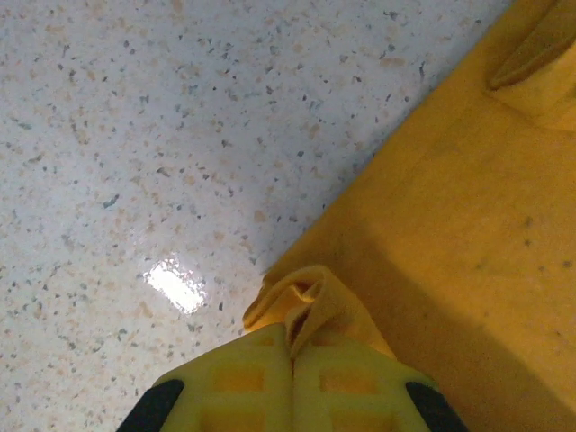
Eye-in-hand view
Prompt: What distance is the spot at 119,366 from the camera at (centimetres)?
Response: 14.6 centimetres.

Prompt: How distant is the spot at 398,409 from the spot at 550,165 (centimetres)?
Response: 10.3 centimetres.

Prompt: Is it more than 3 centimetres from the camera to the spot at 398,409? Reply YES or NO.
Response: YES.

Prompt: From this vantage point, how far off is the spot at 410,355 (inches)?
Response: 5.2 inches.

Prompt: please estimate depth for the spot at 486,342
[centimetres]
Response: 12.8 centimetres.

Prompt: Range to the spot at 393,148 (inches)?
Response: 4.7 inches.

